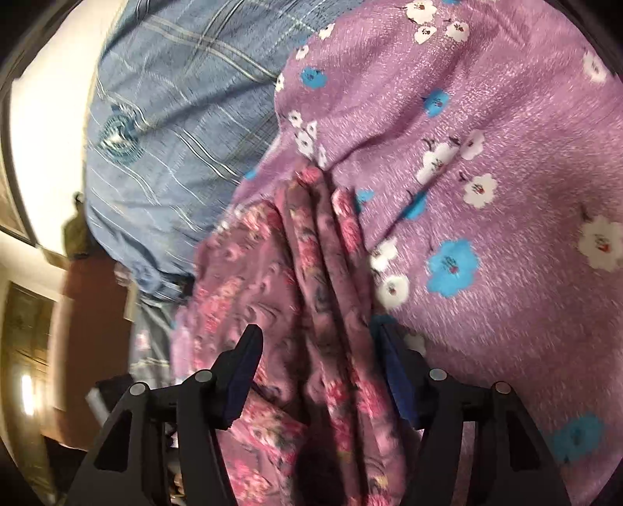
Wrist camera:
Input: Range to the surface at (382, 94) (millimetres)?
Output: 127 millimetres
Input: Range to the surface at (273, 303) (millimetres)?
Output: 150 millimetres
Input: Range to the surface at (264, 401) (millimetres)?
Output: 108 millimetres
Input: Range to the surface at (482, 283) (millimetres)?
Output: 79 millimetres
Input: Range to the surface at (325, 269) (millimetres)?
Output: 129 millimetres
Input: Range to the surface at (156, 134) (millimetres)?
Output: 262 millimetres
